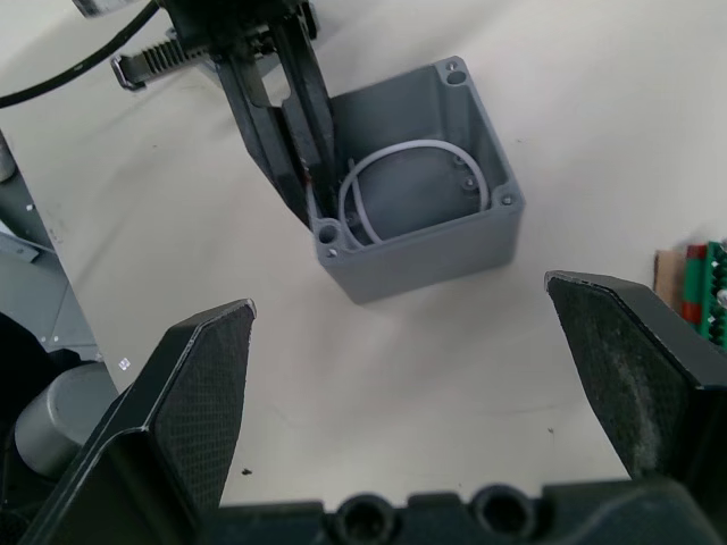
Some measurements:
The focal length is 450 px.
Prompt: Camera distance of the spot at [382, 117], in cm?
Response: About 19 cm.

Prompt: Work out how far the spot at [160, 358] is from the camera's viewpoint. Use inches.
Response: Somewhere near 3 in.

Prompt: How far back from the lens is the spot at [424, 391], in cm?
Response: Its depth is about 17 cm.

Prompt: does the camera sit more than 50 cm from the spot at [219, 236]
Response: no

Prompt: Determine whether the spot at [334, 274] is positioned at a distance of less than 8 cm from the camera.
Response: no

